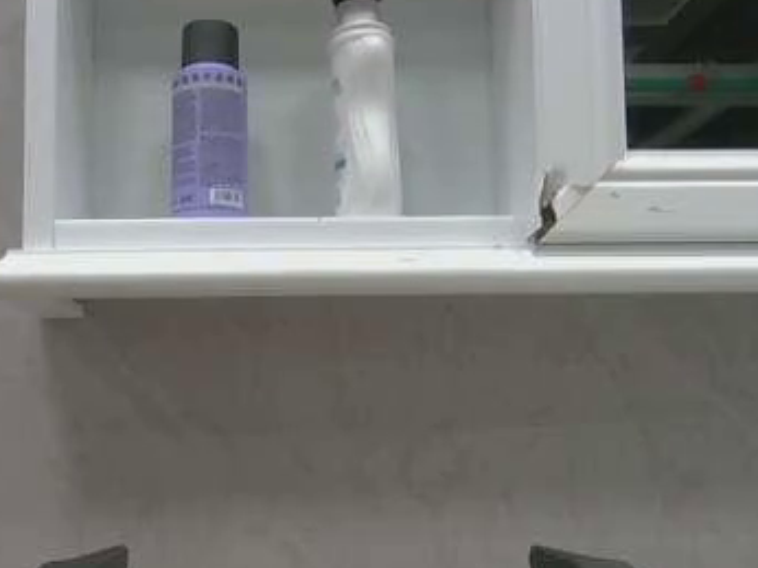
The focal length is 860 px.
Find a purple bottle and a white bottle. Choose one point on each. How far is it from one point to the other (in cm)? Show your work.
Purple bottle: pixel (209, 121), depth ≈ 48.6 cm
White bottle: pixel (364, 108), depth ≈ 49.8 cm
Gap across the image ≈ 9.0 cm
Depth gap = 49.8 - 48.6 = 1.2 cm
Straight-line distance = sqrt(gap across the image^2 + depth gap^2) = sqrt(9.0^2 + 1.2^2) = 9.1 cm
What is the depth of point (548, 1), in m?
0.458
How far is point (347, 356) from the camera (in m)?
0.563
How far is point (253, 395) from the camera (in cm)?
56.2
